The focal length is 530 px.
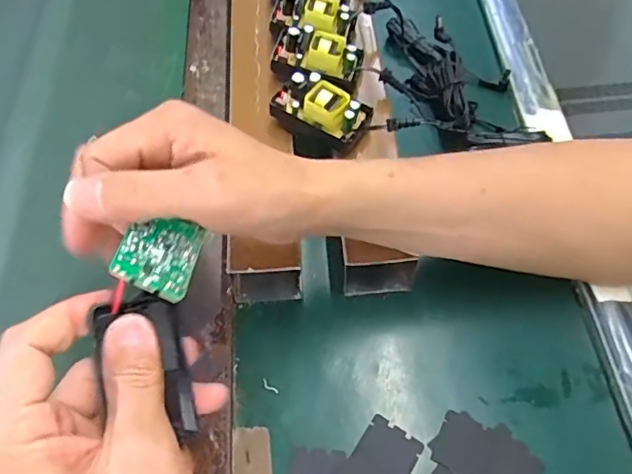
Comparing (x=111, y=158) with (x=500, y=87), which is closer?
(x=111, y=158)

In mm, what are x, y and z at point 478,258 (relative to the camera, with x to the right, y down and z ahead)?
(107, 14, 357)

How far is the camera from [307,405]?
358mm

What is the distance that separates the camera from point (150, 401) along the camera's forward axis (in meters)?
0.219

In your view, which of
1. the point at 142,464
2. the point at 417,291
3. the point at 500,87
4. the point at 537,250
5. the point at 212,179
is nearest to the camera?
the point at 142,464

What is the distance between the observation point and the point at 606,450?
1.123 ft

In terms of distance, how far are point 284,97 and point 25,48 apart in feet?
1.059

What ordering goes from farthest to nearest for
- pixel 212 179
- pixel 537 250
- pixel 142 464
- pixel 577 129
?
pixel 577 129 → pixel 537 250 → pixel 212 179 → pixel 142 464

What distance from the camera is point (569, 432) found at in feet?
1.144

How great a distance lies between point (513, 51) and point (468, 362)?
309 millimetres

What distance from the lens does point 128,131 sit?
0.876ft

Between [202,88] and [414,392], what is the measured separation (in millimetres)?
337

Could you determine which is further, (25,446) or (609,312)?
(609,312)

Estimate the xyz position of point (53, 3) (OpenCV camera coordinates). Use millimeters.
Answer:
(-291, -259, 574)

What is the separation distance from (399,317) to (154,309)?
19.8cm

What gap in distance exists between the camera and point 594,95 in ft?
4.119

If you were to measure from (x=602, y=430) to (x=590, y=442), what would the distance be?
0.038 ft

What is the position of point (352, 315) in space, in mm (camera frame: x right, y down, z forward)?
(26, 58, 393)

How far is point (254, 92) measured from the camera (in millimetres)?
434

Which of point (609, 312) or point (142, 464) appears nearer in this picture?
point (142, 464)

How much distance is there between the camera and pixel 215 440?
341 mm

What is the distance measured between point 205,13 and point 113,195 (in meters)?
0.391

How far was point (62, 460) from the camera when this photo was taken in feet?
0.667
